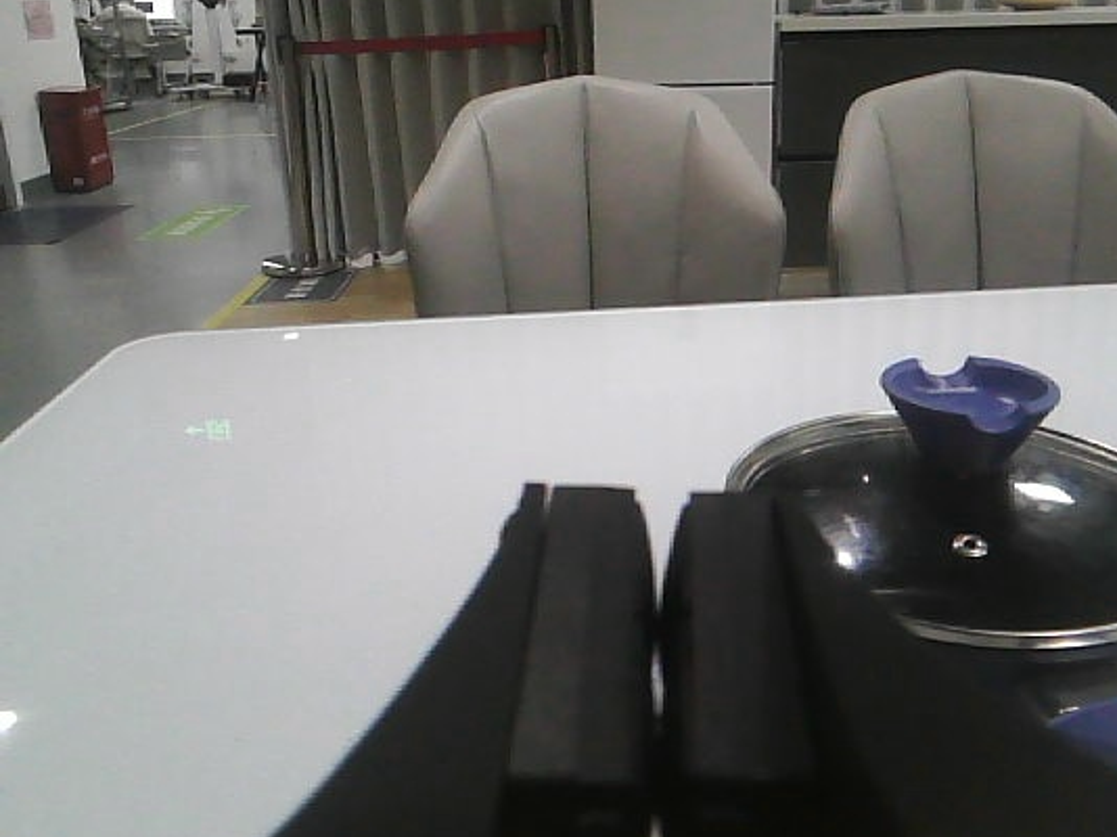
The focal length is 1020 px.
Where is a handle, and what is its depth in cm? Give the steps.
Location: (969, 415)
Opposite edges: (900, 415), (1044, 415)
Size in pixels = 1044 − 900 = 144 px
Actual size ≈ 4.7 cm
Distance = focal length × actual size ÷ size in pixels = 1020 × 4.7 ÷ 144 = 33.3 cm
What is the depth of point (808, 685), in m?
0.083
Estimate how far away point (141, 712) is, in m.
0.415
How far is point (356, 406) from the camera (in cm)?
71.6
